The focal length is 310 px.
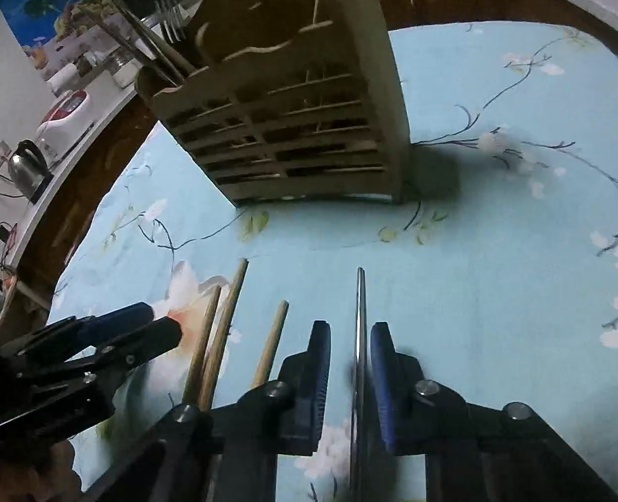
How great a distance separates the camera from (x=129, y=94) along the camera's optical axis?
101.6cm

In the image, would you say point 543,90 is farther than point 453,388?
Yes

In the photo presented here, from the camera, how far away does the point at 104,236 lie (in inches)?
14.20

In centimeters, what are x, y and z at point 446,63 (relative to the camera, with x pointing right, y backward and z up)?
(14.1, -25.7, 20.2)

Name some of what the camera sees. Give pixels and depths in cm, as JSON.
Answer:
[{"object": "metal chopstick", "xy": [359, 308], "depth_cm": 15.7}]

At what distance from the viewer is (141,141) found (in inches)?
43.72

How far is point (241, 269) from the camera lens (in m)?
0.209

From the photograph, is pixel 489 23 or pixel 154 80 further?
pixel 489 23

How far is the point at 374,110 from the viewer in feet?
0.442

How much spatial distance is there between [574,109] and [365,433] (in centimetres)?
28.3

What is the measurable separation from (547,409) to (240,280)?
7.61 inches

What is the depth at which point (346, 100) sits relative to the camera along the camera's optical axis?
135mm

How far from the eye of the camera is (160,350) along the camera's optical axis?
0.512 feet

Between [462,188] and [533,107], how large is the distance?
0.118 meters

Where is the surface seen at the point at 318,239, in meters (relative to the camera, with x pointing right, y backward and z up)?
(0.006, -0.196, 0.008)

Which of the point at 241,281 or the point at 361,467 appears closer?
the point at 361,467

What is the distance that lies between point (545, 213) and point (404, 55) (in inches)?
10.59

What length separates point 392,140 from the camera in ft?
0.524
